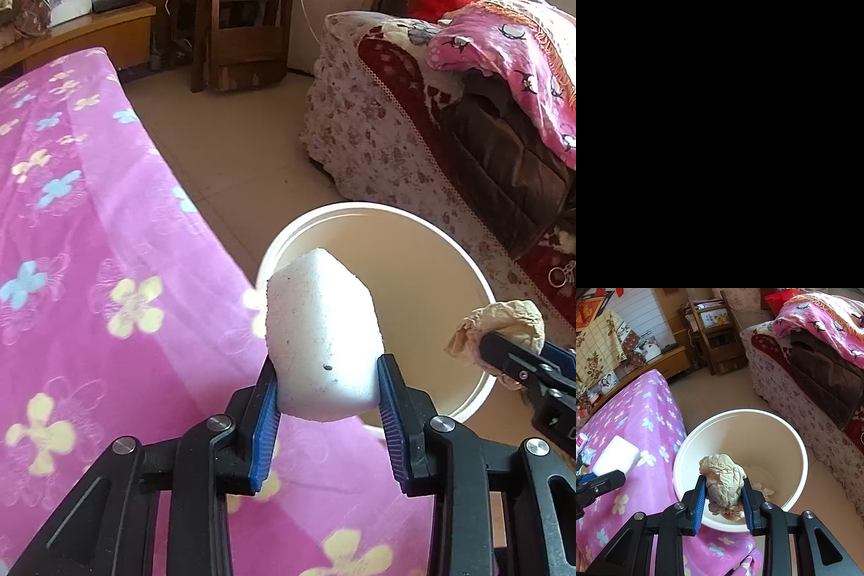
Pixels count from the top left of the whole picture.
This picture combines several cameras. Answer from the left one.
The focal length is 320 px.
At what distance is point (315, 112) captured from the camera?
2.619 feet

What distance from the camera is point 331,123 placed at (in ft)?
2.508

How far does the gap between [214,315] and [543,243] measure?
20.26 inches

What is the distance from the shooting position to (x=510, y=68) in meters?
0.316

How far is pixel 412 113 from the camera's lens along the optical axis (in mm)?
516

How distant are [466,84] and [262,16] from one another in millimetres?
1189

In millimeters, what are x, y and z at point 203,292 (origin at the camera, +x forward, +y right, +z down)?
(182, -49, 2)

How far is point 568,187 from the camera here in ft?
1.234

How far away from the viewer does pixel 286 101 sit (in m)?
1.173

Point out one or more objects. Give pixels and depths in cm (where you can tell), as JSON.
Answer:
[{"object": "wooden chair", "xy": [241, 24]}, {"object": "white foam block", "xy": [320, 328], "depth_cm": 10.2}, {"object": "pink flowered blanket", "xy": [73, 260], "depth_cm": 18.0}, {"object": "white bucket", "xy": [483, 289], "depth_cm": 32.2}]

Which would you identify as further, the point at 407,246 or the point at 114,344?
the point at 407,246

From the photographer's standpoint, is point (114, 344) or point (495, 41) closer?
point (114, 344)

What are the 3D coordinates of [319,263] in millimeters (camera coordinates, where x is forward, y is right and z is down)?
(117, 11, -9)

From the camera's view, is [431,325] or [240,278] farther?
[431,325]

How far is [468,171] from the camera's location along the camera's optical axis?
44.4 centimetres

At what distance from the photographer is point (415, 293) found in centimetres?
42.7

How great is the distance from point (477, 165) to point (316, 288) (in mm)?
470

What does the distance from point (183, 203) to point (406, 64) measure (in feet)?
1.742
